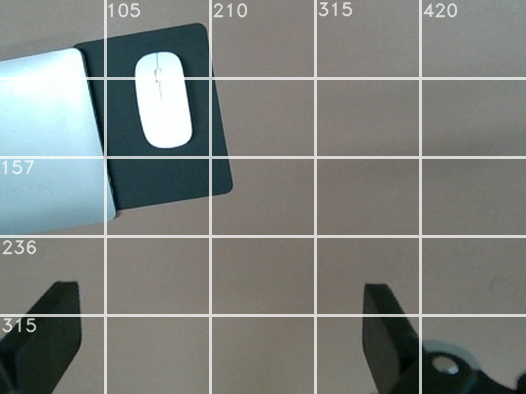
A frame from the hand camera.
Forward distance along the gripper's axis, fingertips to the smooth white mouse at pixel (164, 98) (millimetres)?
414
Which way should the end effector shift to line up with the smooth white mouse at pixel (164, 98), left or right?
left
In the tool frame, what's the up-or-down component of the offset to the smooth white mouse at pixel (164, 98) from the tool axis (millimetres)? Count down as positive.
-58
